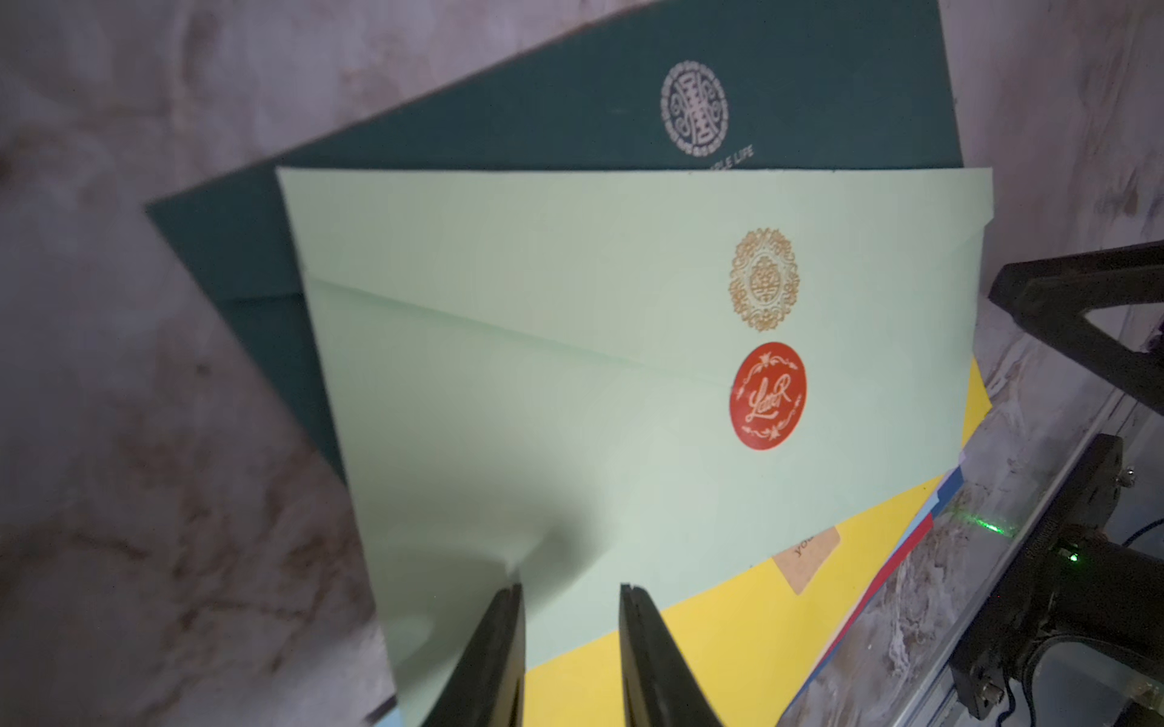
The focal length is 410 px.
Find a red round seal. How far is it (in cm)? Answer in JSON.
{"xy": [770, 389], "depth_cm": 12.2}
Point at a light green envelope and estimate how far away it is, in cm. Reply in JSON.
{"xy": [535, 339], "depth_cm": 9.0}
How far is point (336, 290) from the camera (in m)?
0.075
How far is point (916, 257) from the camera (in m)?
0.149
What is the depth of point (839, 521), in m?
0.149
